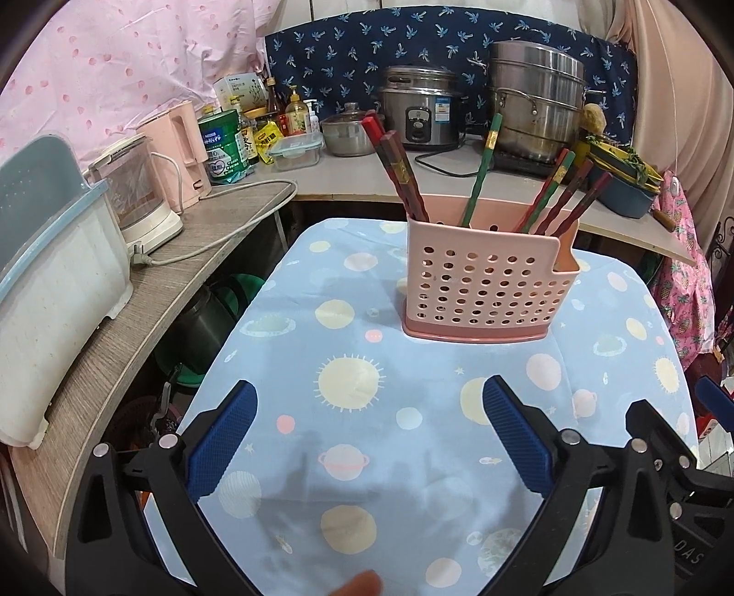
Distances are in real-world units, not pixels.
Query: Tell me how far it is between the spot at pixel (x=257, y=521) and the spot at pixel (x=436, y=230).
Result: 11.7 inches
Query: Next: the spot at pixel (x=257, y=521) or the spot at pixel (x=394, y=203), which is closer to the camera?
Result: The spot at pixel (x=257, y=521)
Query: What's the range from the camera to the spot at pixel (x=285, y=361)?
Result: 11.7 inches
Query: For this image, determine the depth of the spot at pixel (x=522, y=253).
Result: 8.5 inches
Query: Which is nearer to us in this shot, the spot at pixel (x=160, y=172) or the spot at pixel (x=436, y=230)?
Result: The spot at pixel (x=436, y=230)
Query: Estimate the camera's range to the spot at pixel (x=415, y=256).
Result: 9.7 inches
